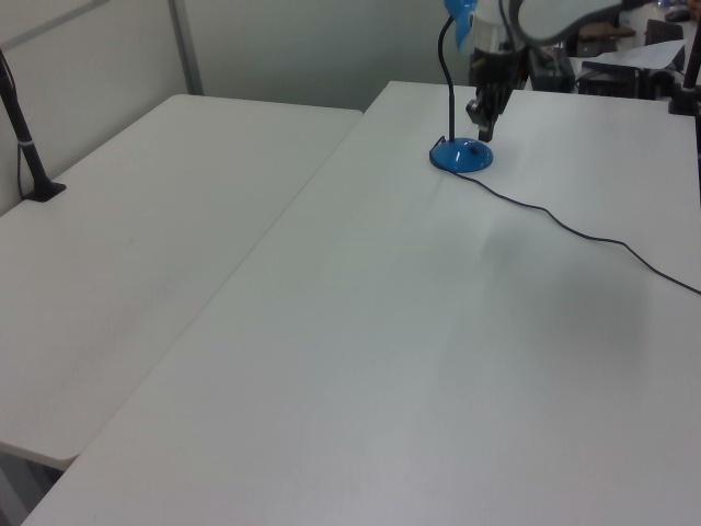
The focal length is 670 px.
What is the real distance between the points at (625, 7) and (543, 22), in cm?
10.5
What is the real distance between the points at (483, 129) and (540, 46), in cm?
24.7
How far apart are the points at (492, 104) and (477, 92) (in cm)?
4.0
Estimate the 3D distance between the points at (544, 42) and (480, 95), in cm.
19.9
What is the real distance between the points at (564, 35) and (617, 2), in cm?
7.8
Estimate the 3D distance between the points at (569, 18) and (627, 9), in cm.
7.3
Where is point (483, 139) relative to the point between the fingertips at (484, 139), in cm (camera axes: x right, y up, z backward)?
-0.5, -0.3, 1.5
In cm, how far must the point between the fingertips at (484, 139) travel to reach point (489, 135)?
2.0
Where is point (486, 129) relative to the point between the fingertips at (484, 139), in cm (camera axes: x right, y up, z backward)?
-0.2, 1.3, 2.7
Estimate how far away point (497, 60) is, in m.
1.088
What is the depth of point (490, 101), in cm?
115.1
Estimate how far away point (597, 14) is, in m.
0.901
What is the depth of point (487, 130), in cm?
120.4
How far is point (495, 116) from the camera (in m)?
1.194
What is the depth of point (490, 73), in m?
1.105
